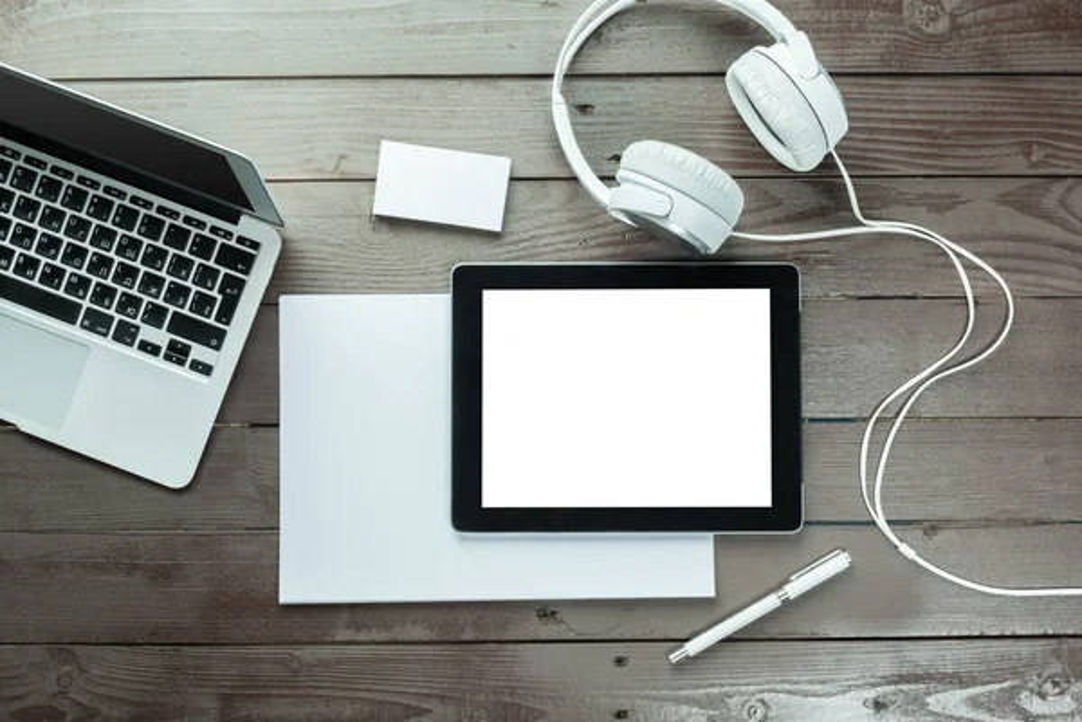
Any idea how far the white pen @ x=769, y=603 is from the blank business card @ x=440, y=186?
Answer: around 37.1 centimeters
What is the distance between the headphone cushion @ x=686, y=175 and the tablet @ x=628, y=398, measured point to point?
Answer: around 16.5 centimeters
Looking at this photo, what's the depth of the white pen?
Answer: around 109.4 centimeters
